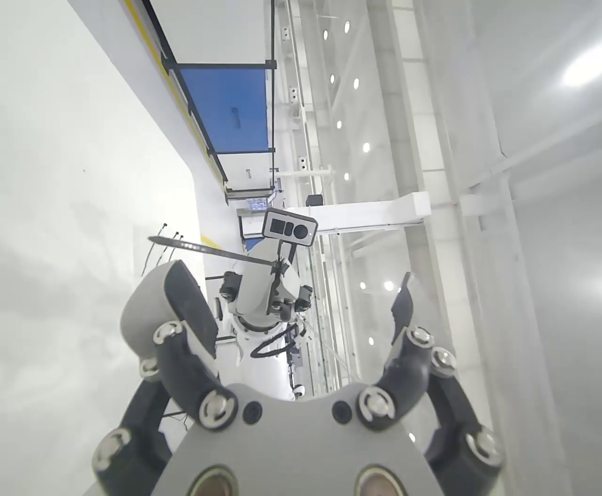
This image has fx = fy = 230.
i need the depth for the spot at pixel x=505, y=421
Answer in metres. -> 2.20 metres
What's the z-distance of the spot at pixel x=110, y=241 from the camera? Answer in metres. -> 0.30 metres
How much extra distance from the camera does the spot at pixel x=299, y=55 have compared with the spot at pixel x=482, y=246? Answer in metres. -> 2.48 metres
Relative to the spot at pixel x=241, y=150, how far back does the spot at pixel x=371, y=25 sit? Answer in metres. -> 0.63 metres
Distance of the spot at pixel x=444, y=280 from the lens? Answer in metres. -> 2.51 metres
